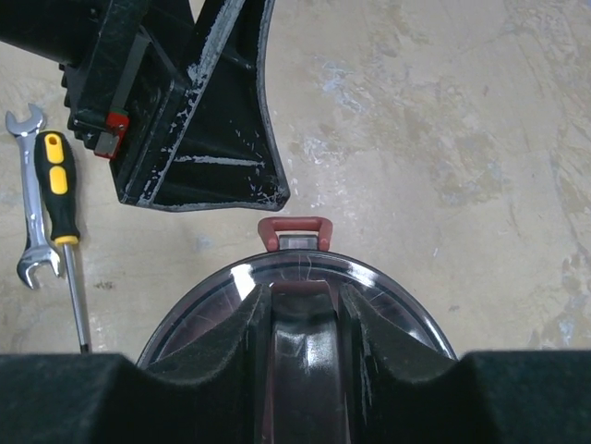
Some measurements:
Point (506,99) has a depth from the camera of 16.7 inches.
From the viewpoint of this photo, point (393,395) is 2.3 inches away.
A straight line from point (114,316) to point (506,99) would be 17.4 inches long.
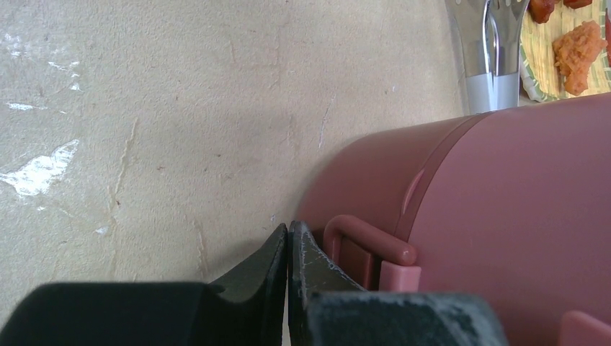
Point (576,311) has a depth from the camera of 2.5 inches.
From the viewpoint of this photo, point (524,152) is 3.4 inches away.
A straight line from point (403,107) to point (576,311) would be 7.4 inches long.
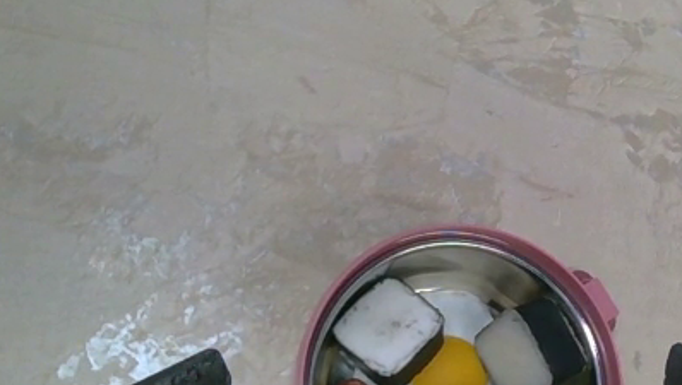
Point (245,255) has a depth from the camera of 15.2 inches.
From the viewpoint of this photo, point (228,313) is 14.7 inches away.
A straight line from point (141,110) to point (638,260) would be 11.1 inches long.
